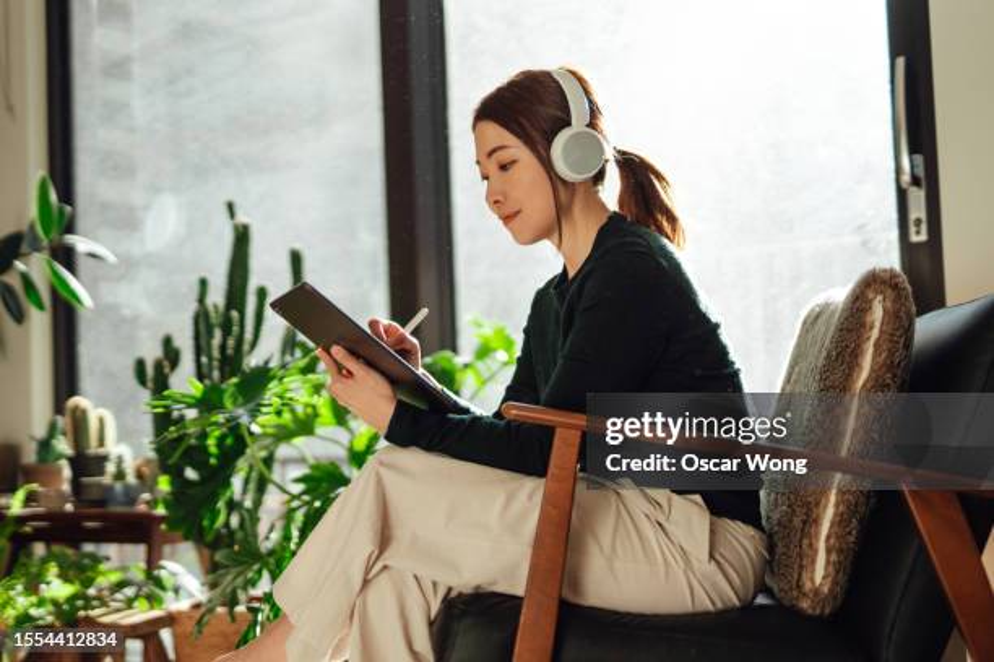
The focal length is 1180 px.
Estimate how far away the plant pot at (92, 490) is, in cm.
305.9
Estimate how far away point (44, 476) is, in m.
3.37
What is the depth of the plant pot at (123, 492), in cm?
301.2
